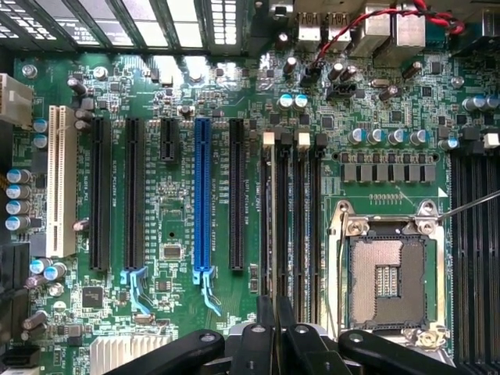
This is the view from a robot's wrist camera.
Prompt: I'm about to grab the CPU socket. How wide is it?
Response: 0.050 m

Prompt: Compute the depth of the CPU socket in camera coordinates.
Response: 0.194 m

